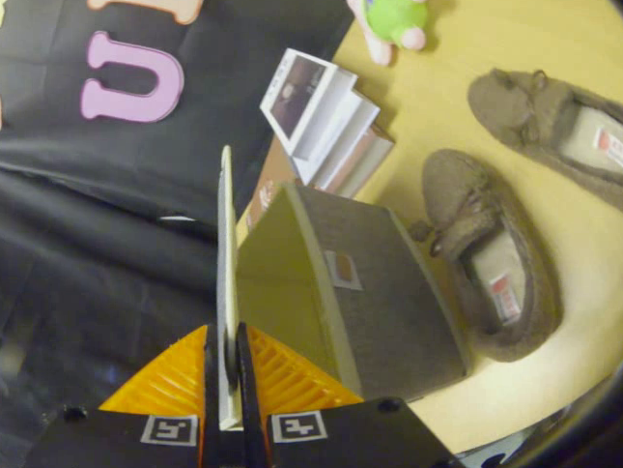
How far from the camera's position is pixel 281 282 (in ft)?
1.600

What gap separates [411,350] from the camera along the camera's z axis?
22.7 cm

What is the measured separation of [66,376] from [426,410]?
797 millimetres

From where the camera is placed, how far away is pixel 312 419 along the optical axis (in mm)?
71

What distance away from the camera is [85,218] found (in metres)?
0.864

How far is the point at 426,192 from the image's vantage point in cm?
30.8

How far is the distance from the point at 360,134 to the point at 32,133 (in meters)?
1.076

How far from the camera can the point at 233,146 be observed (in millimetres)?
980

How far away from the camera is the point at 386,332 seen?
22.8 centimetres

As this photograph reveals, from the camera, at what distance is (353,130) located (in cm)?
44.0

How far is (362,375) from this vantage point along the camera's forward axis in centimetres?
18.5

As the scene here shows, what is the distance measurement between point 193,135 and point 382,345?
0.933 metres

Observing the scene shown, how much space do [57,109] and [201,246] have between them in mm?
748

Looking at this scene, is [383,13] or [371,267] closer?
[371,267]

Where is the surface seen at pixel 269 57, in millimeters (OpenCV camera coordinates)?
(-89, -562, 756)

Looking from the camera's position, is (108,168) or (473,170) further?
(108,168)

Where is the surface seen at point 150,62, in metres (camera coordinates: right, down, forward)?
(-0.423, -0.556, 0.679)

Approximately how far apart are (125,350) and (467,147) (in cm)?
92.6

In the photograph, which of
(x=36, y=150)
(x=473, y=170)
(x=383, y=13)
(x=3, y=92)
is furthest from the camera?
(x=36, y=150)

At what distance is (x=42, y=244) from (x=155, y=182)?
479 millimetres

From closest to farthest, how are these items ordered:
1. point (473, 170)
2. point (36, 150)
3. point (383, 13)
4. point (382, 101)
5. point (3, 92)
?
point (473, 170)
point (383, 13)
point (382, 101)
point (3, 92)
point (36, 150)

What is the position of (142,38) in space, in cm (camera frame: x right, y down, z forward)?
(-42.1, -61.4, 61.1)

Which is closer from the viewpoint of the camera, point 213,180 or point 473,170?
point 473,170
